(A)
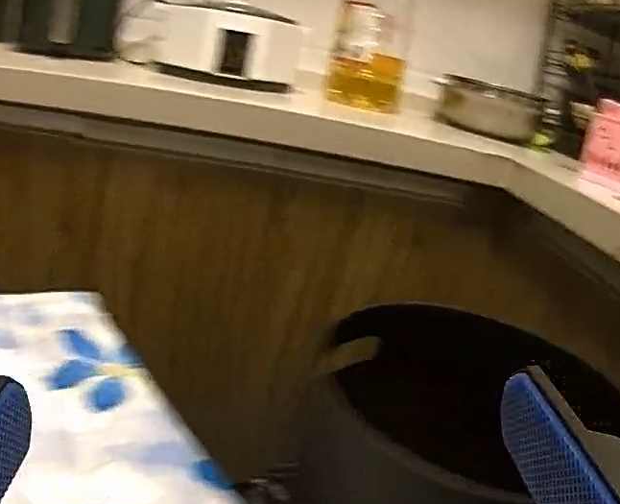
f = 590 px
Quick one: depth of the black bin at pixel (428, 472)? roughly 253 millimetres
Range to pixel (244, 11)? roughly 998 millimetres
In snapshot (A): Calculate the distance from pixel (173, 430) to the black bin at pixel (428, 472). roughly 187 millimetres
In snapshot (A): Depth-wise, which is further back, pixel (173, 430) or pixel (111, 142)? pixel (111, 142)
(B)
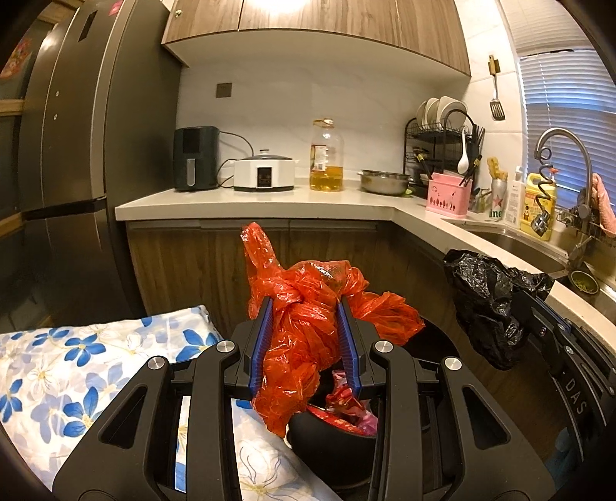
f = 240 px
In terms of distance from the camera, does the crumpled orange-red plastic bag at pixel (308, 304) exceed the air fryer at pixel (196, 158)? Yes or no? no
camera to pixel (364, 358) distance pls roughly 71 millimetres
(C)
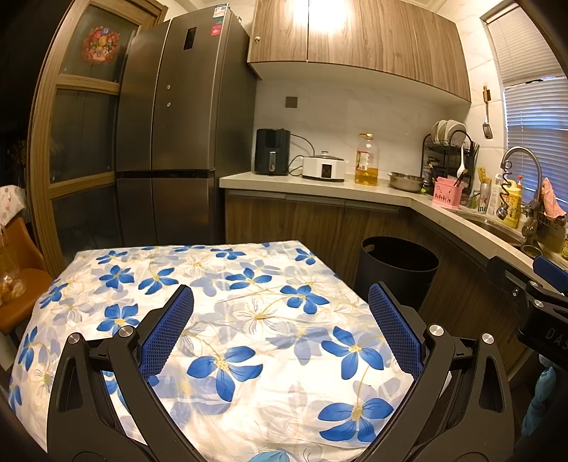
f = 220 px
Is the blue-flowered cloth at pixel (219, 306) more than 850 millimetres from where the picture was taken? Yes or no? no
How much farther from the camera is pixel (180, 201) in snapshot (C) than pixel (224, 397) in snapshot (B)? 952 millimetres
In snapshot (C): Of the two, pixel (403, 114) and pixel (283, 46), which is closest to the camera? pixel (283, 46)
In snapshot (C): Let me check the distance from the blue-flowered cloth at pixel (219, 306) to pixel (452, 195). roughly 1077 millimetres
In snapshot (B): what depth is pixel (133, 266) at roughly 754 millimetres
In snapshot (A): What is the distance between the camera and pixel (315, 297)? roughly 914 millimetres
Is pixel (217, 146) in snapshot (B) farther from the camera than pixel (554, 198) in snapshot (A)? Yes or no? yes
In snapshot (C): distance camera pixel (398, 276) roughly 413 millimetres
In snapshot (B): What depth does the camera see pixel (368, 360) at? roughly 71 millimetres
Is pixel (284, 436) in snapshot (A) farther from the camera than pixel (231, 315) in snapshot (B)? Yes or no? yes
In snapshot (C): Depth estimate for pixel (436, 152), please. roughly 1299 millimetres
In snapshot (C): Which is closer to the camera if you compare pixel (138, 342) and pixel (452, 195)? pixel (138, 342)
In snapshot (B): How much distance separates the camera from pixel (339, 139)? roughly 1000 millimetres
